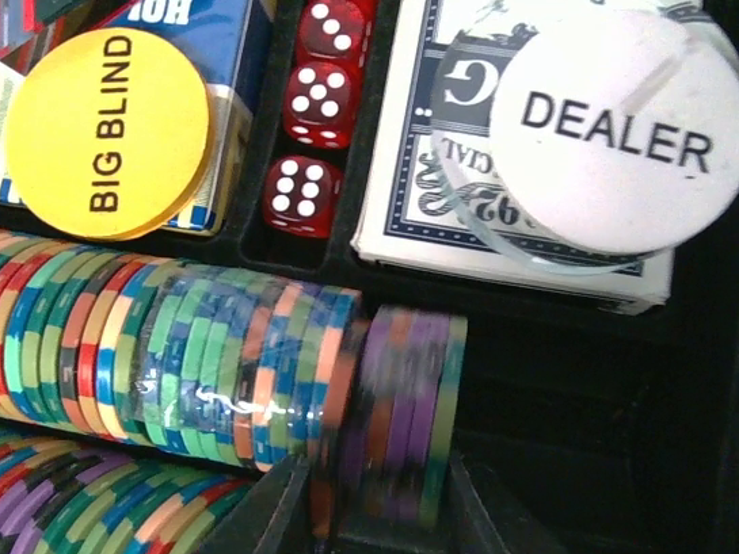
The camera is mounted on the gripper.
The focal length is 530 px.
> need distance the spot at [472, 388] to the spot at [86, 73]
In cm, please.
11.3 centimeters.
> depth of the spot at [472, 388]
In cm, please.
12.7 centimeters.
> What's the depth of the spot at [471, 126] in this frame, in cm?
10.9 centimeters.
